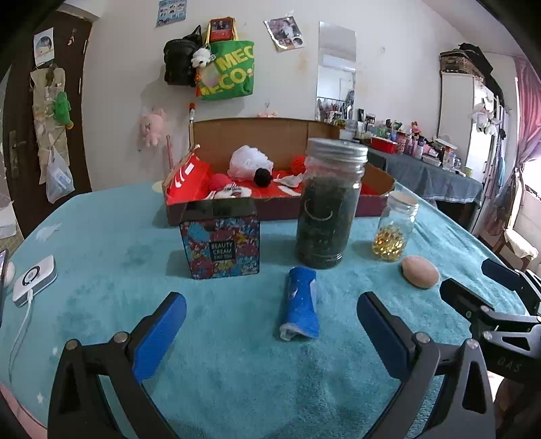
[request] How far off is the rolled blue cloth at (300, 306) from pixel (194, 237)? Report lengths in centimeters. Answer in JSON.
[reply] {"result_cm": 10.3}
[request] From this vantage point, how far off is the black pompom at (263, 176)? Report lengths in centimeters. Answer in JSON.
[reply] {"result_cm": 38.8}
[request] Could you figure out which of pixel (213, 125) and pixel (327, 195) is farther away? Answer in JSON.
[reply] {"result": "pixel (213, 125)"}
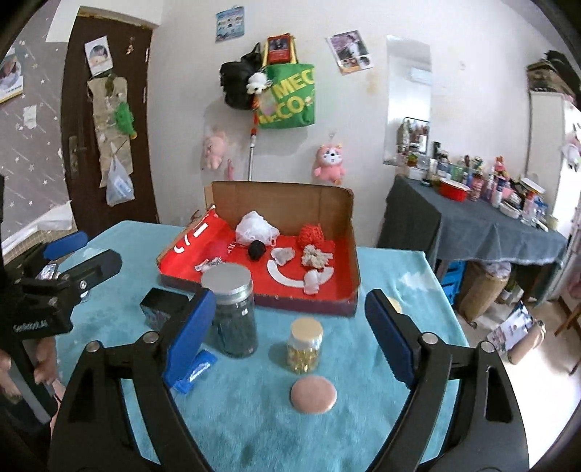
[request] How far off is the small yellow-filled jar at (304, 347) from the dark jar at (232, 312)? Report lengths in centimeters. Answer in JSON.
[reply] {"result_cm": 8.7}
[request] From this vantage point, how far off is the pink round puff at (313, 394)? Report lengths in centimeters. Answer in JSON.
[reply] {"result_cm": 20.8}
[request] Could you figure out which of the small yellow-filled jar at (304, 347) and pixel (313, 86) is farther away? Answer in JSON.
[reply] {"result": "pixel (313, 86)"}
